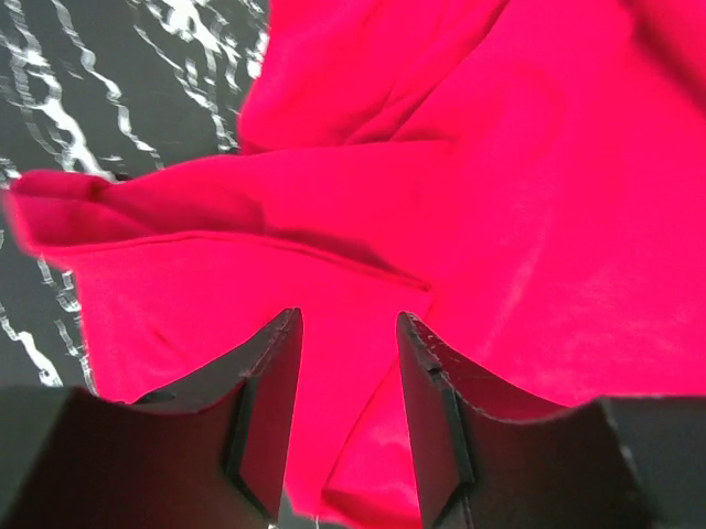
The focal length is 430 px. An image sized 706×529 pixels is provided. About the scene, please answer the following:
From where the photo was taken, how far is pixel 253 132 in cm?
21.7

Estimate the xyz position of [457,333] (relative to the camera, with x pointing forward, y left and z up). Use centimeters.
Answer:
(20.7, -4.9, -3.1)

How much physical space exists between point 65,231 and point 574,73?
0.235m

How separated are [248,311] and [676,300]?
200 mm

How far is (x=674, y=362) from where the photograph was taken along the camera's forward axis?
0.194 metres

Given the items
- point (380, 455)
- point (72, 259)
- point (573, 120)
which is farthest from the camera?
point (380, 455)

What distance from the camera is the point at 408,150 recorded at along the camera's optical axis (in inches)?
7.25

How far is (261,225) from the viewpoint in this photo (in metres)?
0.212

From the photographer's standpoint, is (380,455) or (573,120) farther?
(380,455)

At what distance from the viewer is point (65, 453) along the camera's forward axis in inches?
1.44

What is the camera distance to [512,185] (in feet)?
0.591

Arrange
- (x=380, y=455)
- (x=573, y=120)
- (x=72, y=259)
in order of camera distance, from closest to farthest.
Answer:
(x=573, y=120), (x=72, y=259), (x=380, y=455)

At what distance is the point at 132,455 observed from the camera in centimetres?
4.7

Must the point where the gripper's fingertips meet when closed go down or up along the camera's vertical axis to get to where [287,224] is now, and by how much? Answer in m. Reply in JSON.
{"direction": "up", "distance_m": 0.040}

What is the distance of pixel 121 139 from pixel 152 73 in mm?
41

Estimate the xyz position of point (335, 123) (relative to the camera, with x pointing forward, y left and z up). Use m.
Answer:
(0.206, 0.009, 0.069)

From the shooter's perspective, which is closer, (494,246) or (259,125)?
(494,246)

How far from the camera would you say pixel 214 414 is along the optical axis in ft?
0.209

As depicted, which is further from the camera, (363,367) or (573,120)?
(363,367)

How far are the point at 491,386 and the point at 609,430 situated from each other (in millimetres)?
51

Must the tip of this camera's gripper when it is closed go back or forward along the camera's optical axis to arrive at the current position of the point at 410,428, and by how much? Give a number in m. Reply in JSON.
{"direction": "back", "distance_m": 0.022}

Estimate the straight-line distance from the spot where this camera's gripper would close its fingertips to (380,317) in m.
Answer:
0.058

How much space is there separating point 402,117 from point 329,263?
74 millimetres

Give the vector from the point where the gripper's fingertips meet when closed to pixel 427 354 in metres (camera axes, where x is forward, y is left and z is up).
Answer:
(-0.045, -0.019, -0.001)

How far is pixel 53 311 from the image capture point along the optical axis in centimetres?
27.3

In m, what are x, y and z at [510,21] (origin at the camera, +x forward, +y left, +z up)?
(0.171, -0.062, 0.099)

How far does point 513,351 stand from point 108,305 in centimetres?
22.9
